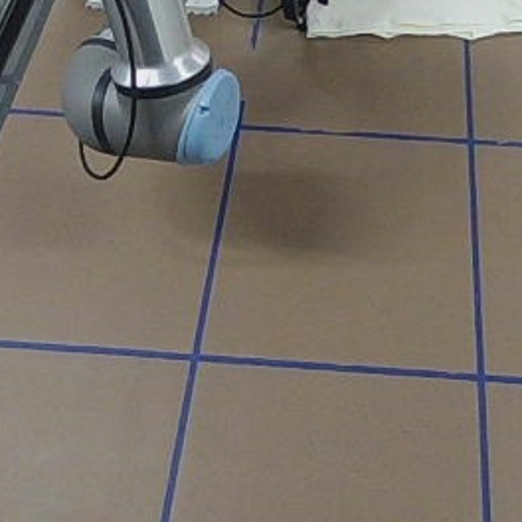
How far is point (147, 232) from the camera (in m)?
1.14
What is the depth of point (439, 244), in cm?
112.6
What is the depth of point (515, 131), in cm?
125.5
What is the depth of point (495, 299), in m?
1.07
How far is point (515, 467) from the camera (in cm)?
94.1
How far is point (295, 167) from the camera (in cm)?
120.5
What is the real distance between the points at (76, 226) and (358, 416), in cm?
52.5
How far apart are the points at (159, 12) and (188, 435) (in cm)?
55.4
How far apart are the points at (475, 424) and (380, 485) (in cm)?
15.0
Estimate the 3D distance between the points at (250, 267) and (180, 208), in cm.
15.6
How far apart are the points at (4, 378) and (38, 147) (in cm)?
39.0
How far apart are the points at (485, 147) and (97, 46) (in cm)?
64.2
